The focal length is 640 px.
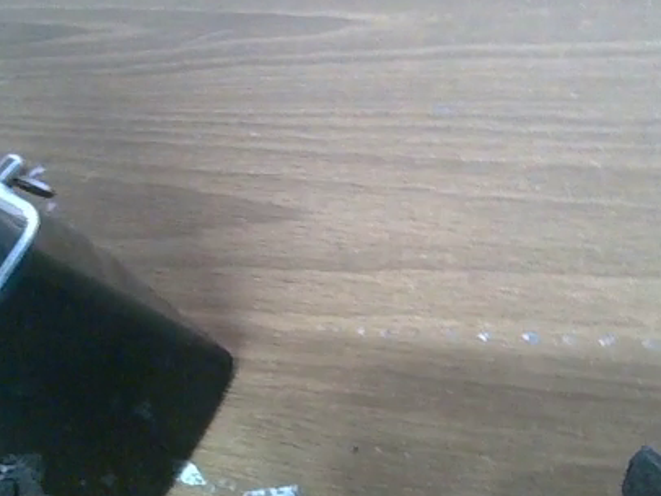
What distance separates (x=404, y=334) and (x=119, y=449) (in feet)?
0.226

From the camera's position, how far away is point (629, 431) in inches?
5.03

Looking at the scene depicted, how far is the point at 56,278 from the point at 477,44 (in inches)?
5.30

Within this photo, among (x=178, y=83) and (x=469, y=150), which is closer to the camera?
(x=469, y=150)

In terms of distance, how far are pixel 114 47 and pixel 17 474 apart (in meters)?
0.183

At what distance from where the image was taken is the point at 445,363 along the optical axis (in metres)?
0.145

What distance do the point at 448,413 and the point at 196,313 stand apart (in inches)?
2.82

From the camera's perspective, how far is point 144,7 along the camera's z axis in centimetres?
24.0

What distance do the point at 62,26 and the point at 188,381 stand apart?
17.0 cm

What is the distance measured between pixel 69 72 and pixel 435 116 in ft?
0.454

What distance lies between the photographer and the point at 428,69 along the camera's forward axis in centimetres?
18.8

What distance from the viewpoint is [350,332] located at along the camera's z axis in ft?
0.509

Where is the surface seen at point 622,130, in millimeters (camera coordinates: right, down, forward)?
(74, -30, 161)

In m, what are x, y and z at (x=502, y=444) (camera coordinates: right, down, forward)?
(0.037, 0.042, 0.133)

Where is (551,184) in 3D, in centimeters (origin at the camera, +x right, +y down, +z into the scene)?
(5.5, -1.6, 16.0)

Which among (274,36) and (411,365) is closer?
(411,365)

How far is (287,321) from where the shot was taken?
0.529ft

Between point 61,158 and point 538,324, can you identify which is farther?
point 61,158

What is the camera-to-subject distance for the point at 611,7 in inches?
7.13

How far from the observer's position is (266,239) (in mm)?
175

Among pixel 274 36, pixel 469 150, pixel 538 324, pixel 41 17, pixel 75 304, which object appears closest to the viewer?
pixel 75 304

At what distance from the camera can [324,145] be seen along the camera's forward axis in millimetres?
185

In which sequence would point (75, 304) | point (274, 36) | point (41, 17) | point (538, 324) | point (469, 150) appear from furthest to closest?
point (41, 17) > point (274, 36) > point (469, 150) > point (538, 324) > point (75, 304)
